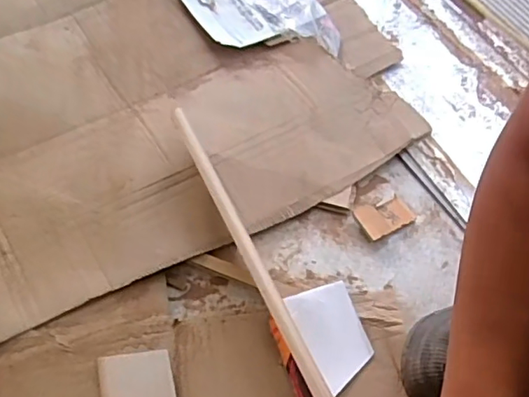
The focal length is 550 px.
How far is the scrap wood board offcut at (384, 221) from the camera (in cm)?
66.3
